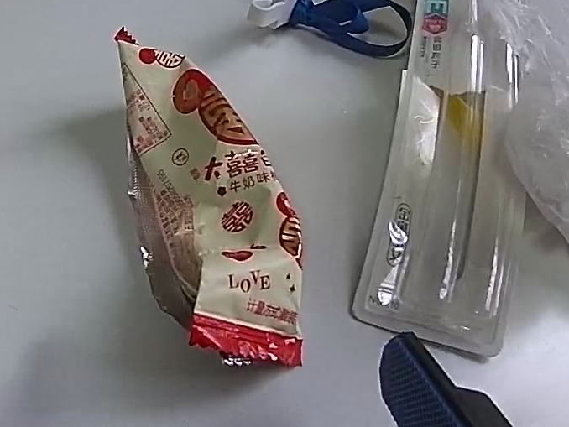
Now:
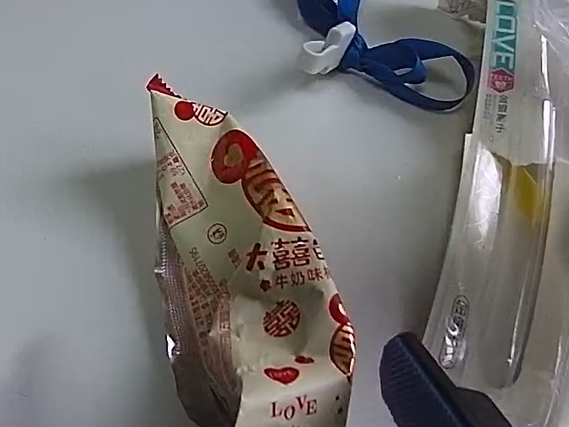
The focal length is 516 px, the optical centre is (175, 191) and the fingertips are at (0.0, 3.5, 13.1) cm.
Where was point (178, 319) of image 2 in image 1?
[150, 231]
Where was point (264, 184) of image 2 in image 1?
[217, 109]
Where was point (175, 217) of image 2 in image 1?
[144, 146]
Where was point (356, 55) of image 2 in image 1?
[303, 11]
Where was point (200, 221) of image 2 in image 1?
[165, 148]
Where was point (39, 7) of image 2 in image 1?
out of view
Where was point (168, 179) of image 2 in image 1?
[136, 114]
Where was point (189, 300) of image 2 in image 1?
[159, 217]
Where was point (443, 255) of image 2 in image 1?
[385, 171]
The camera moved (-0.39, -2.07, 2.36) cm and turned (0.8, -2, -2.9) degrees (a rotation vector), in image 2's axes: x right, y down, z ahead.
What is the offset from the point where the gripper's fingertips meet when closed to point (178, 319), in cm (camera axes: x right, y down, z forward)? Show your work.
Same point in image 1: (150, 231)
Lens distortion: small
Corrected for the turn = (150, 231) rotated by (-0.8, 2, 2.9) degrees = (166, 237)
Parallax in y = 237 - 319 = -82 px
Pixels from centre = 237 - 191 = 46 px
Depth = (focal length · move down - pixels from centre · move ahead) / parallax = (516 · (-2.07) - 46 · 2.36) / (-82) = (-1068.12 - 108.56) / (-82) = -1176.68 / (-82) = 14.3 cm
Right of the camera = (x - centre x) · depth / focal length = (178 - 175) · 14.3 / 516 = 0.1 cm
Down from the camera = (y - centre y) · depth / focal length = (319 - 191) · 14.3 / 516 = 3.5 cm
From the fingertips = (right, down, depth) - fingertips = (0.1, 3.5, 14.3) - (0.0, 3.5, 13.1) = (0.1, 0.0, 1.2) cm
Between the fingers? maybe
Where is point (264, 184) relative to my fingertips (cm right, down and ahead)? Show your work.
Same point in image 1: (217, 109)
Lens distortion: small
Corrected for the turn = (217, 109) rotated by (-0.8, 2, 2.9) degrees = (239, 119)
Parallax in y = 119 - 184 = -65 px
Pixels from centre = 119 - 191 = -72 px
Depth = (focal length · move down - pixels from centre · move ahead) / parallax = (516 · (-2.07) - (-72) · 2.36) / (-65) = (-1068.12 - (-169.92)) / (-65) = -898.2 / (-65) = 13.8 cm
Right of the camera = (x - centre x) · depth / focal length = (264 - 175) · 13.8 / 516 = 2.4 cm
Down from the camera = (y - centre y) · depth / focal length = (184 - 191) · 13.8 / 516 = -0.2 cm
From the fingertips = (right, down, depth) - fingertips = (2.4, -0.2, 13.8) - (0.0, 3.5, 13.1) = (2.4, -3.7, 0.7) cm
Between the fingers? no
